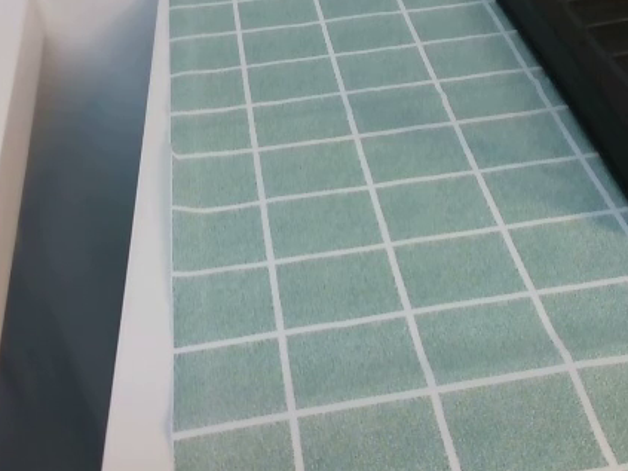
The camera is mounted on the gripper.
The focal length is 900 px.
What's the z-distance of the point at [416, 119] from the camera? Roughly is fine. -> 45 centimetres
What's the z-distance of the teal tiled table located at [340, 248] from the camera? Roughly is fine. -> 38 centimetres
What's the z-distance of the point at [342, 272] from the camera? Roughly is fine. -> 36 centimetres
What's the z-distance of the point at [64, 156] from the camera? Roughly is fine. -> 71 centimetres
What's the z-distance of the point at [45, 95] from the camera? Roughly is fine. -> 67 centimetres
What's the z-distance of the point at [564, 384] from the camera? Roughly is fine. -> 31 centimetres
